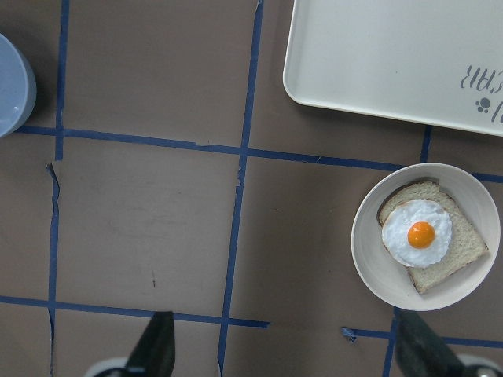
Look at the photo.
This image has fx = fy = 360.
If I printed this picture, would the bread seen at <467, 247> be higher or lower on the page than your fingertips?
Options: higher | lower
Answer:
higher
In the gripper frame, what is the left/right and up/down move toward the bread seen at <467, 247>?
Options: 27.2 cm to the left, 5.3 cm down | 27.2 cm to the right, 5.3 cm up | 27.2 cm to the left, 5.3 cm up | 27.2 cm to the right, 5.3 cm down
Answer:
27.2 cm to the right, 5.3 cm down
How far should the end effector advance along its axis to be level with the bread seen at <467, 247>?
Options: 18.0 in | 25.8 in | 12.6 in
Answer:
12.6 in
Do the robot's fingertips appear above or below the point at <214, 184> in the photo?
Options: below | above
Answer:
below
